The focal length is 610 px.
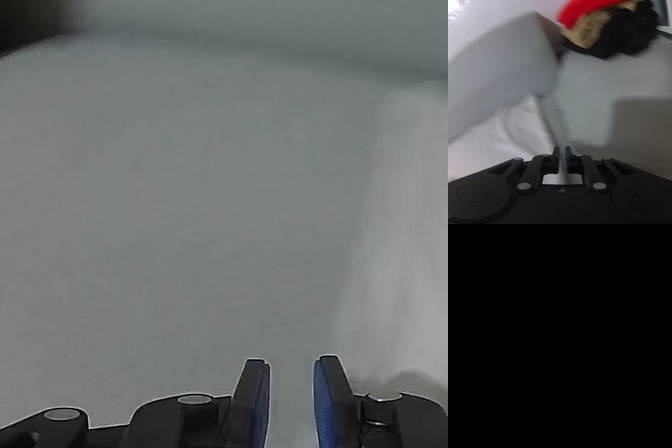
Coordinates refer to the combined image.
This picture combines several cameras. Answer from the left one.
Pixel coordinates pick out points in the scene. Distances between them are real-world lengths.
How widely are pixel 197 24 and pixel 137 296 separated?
10.01 inches

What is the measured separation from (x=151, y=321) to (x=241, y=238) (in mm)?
52

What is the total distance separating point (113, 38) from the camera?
43.1cm

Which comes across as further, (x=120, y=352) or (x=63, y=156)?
(x=63, y=156)

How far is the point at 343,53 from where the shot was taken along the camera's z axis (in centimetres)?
37.3

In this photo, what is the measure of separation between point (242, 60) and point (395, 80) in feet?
0.319

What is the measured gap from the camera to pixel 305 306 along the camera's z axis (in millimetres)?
213

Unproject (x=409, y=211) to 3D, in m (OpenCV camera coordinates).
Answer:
(0.075, -0.005, 0.240)

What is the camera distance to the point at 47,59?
0.418 m

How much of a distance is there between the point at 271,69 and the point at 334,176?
112 mm

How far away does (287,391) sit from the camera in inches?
7.37

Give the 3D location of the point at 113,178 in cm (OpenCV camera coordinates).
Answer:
(-5.3, -2.2, 28.9)

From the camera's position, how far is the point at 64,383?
201mm

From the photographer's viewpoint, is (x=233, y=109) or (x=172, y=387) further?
(x=233, y=109)

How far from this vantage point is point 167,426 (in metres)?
0.093

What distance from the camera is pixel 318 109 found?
311 mm

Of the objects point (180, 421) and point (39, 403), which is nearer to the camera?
point (180, 421)
